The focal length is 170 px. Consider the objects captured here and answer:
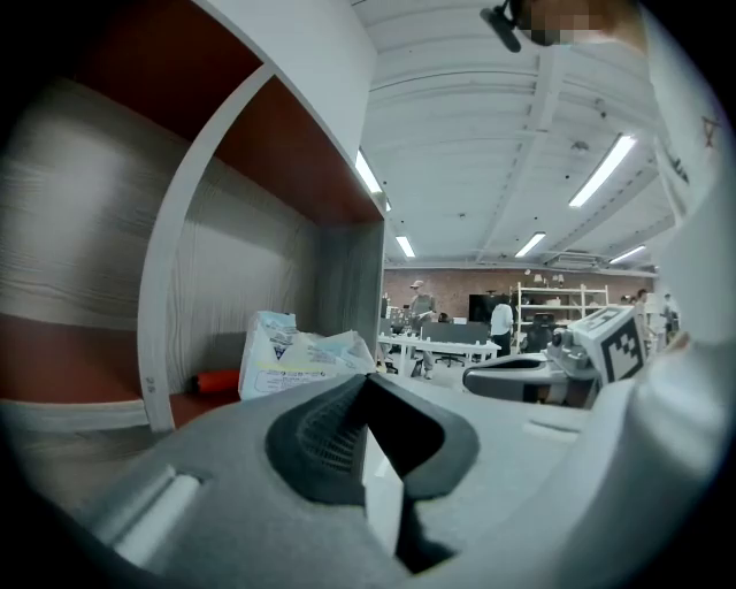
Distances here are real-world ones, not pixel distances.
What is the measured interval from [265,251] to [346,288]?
0.140m

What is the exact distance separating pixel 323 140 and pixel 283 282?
0.198 meters

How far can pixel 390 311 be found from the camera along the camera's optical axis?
2.504 meters

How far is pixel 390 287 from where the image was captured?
4840mm

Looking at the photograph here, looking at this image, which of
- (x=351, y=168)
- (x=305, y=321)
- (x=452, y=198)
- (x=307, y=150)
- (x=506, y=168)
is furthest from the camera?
(x=452, y=198)

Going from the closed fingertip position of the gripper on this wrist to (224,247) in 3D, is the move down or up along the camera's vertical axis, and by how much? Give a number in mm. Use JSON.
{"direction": "up", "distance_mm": 106}

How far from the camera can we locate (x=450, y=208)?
2.618 meters

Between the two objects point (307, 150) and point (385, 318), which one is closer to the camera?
point (307, 150)

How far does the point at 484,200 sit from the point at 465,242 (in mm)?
1608

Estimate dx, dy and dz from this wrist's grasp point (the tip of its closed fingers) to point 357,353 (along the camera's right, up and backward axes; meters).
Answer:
(-0.021, -0.017, -0.086)

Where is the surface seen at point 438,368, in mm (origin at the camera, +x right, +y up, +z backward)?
(1479, -1587, -3340)

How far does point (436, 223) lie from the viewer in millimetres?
3137

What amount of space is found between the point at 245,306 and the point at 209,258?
73 mm

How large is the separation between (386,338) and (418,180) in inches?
85.83

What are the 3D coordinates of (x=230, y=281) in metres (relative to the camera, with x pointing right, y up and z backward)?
(-0.164, 0.014, -0.175)

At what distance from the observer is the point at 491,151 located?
1.353 m

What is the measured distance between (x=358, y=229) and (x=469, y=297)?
474.7 cm

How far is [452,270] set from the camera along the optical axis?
4.372m

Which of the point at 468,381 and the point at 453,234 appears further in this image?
the point at 453,234

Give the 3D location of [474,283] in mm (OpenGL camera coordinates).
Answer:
(2808, 260, -4185)

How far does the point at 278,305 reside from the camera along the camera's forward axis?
24.4 centimetres

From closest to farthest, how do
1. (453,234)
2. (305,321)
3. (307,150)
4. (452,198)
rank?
(307,150) → (305,321) → (452,198) → (453,234)

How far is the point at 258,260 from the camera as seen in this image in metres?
0.209

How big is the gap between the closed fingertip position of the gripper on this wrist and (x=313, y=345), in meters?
0.093

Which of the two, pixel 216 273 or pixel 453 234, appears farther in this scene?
pixel 453 234

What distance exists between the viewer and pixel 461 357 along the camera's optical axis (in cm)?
405.5

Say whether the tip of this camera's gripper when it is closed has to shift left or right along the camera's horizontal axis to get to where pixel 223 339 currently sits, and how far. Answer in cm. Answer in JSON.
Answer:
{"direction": "left", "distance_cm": 17.7}
